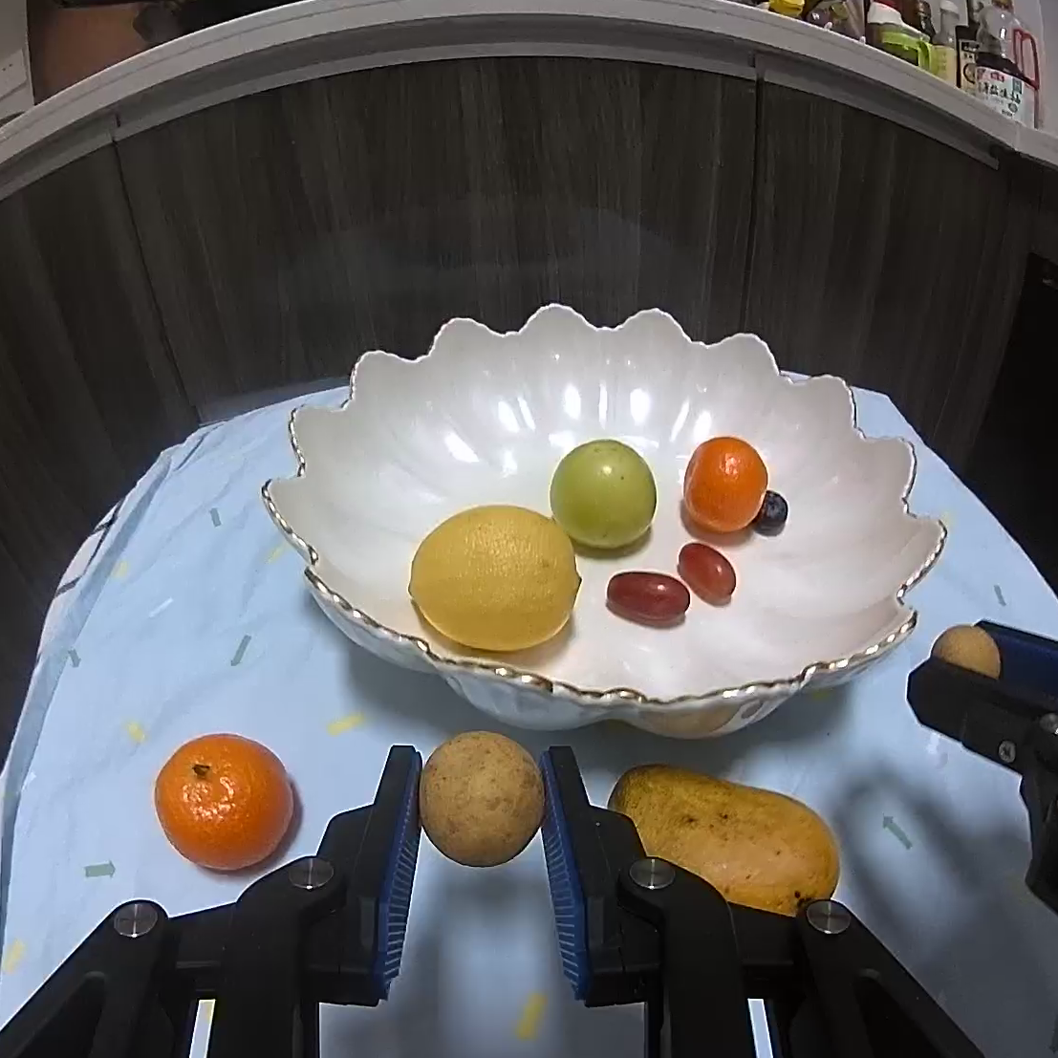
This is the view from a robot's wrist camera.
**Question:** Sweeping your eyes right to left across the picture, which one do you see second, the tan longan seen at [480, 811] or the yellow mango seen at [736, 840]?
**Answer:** The tan longan

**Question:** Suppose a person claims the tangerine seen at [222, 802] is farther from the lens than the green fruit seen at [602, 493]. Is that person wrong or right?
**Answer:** Wrong

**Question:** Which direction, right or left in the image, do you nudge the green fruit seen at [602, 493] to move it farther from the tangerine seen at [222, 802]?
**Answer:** Right

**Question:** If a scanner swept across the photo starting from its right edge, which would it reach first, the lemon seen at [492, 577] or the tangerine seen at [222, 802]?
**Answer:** The lemon

